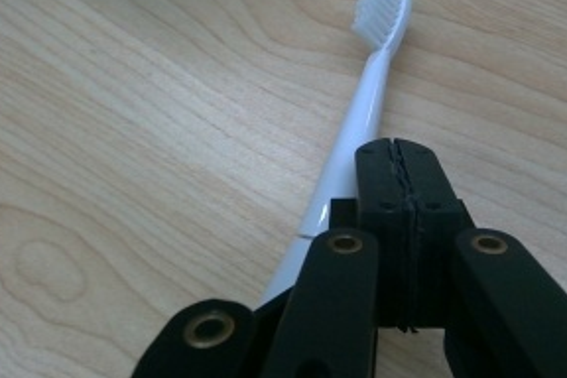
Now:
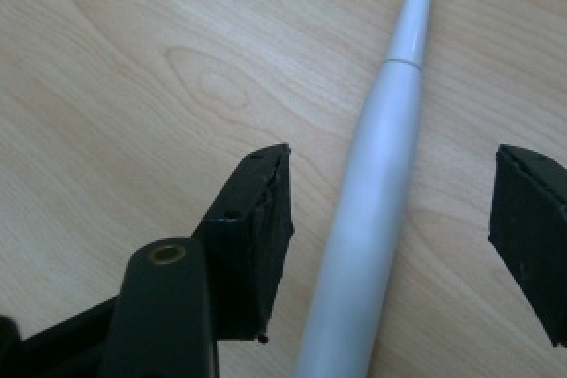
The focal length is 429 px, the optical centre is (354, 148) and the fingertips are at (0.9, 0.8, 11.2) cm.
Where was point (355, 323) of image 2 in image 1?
out of view
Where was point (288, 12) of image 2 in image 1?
[157, 147]
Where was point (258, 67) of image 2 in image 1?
[108, 233]
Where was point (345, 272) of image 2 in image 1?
out of view
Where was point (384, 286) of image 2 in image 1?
out of view
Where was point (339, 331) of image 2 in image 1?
out of view
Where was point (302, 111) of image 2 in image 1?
[166, 304]
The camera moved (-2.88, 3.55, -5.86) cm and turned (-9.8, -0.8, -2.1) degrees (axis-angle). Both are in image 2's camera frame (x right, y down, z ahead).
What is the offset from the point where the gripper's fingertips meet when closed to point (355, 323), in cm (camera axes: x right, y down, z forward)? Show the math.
Same point in image 1: out of view, so can't triangulate
Depth by eye ≈ 14.8 cm
Right of the camera = (x − centre x) × depth / focal length = (355 − 354) × 14.8 / 429 = 0.0 cm
Down from the camera = (y − centre y) × depth / focal length = (323 − 148) × 14.8 / 429 = 6.0 cm
Offset = (right, down, depth) − fingertips = (0.0, 6.0, 14.8) − (0.9, 0.8, 11.2) = (-0.9, 5.2, 3.6) cm
If I closed now, would that point be between the fingertips? no
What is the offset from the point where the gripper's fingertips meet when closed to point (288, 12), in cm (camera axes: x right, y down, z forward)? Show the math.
Same point in image 1: (157, 147)
Lens distortion: small
With the camera's turn undone = (157, 147) rotated by (9.8, 0.8, 2.1) degrees = (163, 66)
Shift in x = 163 − 288 = -125 px
Pixels from centre = 163 − 354 = -191 px
Depth = (focal length × move right − pixels from centre × move ahead) / shift = (429 × (-2.88) − (-191) × (-5.86)) / (-125) = (-1235.52 − 1119.26) / (-125) = -2354.78 / (-125) = 18.8 cm
Right of the camera = (x − centre x) × depth / focal length = (288 − 354) × 18.8 / 429 = -2.9 cm
Down from the camera = (y − centre y) × depth / focal length = (12 − 148) × 18.8 / 429 = -6.0 cm
Offset = (right, down, depth) − fingertips = (-2.9, -6.0, 18.8) − (0.9, 0.8, 11.2) = (-3.8, -6.8, 7.6) cm
If I closed now, would that point be between the fingertips? no
